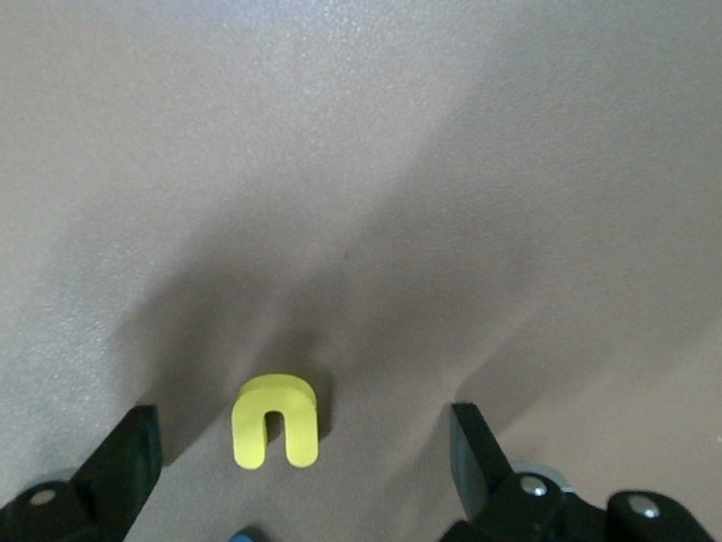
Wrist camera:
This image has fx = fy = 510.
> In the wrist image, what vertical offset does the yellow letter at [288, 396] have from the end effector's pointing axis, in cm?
Up 1.7 cm.
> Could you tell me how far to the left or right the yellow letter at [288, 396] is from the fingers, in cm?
Left 0.3 cm.
